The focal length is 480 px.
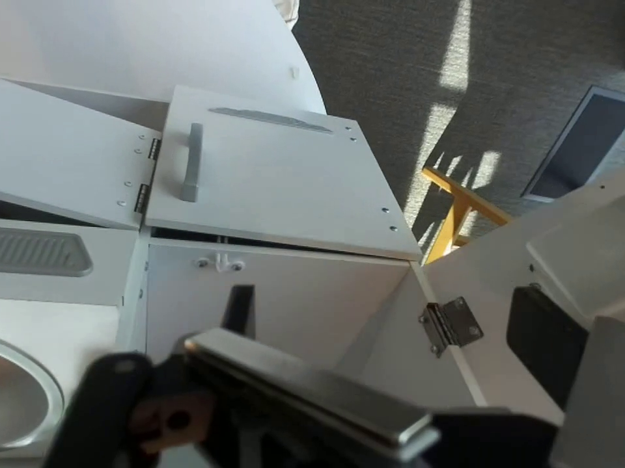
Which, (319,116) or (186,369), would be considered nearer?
(186,369)

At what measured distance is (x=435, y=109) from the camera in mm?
1467

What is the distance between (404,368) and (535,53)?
126.0 cm

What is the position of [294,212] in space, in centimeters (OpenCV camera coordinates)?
(-1.7, -2.0, 45.8)

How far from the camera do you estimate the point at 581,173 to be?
1.69 meters

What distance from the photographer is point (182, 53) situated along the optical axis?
643 mm

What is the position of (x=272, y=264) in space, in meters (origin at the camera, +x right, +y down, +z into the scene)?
(-0.037, 0.028, 0.434)

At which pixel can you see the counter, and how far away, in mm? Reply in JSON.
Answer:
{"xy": [84, 325], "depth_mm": 329}

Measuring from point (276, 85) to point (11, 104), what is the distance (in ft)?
1.14

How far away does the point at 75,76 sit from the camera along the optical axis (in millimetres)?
642

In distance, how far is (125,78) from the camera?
2.141ft

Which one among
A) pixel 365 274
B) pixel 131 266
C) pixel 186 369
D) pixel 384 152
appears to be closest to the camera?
pixel 186 369

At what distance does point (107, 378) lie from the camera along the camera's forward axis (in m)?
0.10

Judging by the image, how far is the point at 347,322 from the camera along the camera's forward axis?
501 millimetres

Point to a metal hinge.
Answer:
[452, 325]

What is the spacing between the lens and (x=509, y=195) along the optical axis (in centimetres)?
170.7

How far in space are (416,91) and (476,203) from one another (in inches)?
15.54

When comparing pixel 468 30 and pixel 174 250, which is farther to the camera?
pixel 468 30

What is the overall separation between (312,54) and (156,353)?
1053 mm
